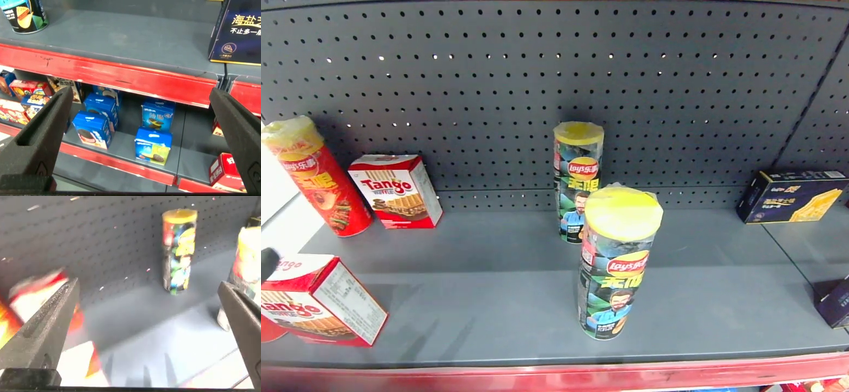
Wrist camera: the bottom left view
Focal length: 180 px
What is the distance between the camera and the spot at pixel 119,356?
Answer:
~37.2 cm
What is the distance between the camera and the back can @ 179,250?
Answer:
~41.1 cm
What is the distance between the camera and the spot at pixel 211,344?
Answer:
~37.6 cm
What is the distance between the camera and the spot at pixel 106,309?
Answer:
~47.6 cm
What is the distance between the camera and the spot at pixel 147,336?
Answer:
~40.5 cm
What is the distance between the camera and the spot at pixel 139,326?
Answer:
~42.8 cm
